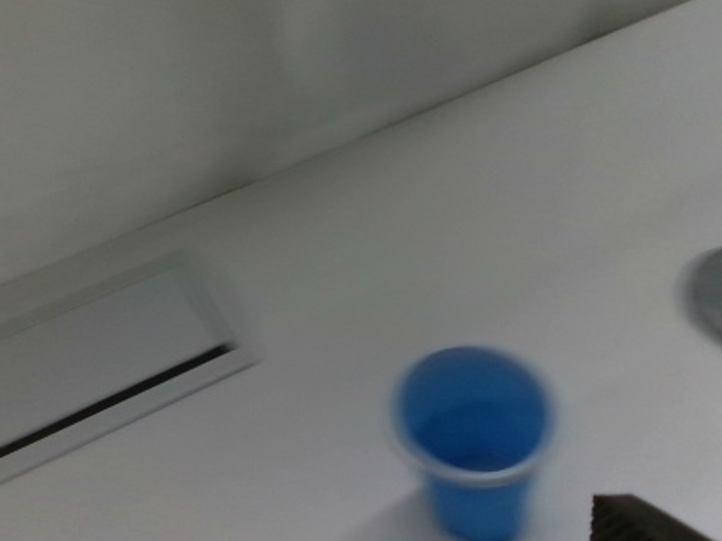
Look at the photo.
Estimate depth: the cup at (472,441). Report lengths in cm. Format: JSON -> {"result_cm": 38}
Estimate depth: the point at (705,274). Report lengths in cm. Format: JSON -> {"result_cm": 46}
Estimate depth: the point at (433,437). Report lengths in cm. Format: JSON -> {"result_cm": 37}
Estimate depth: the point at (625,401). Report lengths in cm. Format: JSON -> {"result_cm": 41}
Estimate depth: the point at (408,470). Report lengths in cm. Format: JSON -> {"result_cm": 39}
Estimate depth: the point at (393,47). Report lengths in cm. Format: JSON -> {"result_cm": 59}
